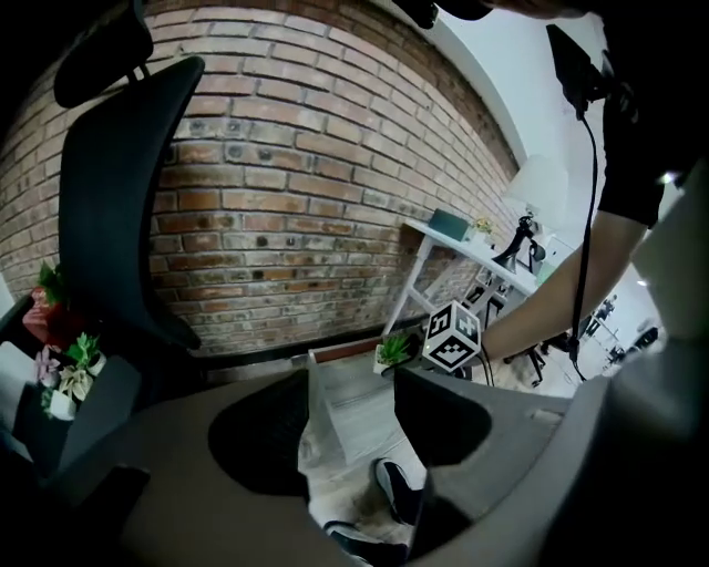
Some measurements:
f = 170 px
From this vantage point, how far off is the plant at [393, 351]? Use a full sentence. The distance from the camera to the plant at [393, 351] is 13.4 inches.
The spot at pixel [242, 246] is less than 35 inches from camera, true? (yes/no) yes
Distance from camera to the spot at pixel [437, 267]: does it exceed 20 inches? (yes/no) yes
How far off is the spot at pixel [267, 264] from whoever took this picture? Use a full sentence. In this image, the depth of the spot at pixel [267, 264] is roughly 20.2 inches.
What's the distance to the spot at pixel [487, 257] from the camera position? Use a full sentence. The z-distance from the camera to the spot at pixel [487, 257] is 19.1 inches.
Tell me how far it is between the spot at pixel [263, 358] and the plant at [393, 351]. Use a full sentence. The plant at [393, 351] lies at a distance from the spot at pixel [263, 358] of about 28.0 inches.
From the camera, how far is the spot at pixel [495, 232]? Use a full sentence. The camera sees the spot at pixel [495, 232] at a depth of 46.4 inches.
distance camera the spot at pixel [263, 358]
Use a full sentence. The spot at pixel [263, 358] is at a depth of 29.3 inches.
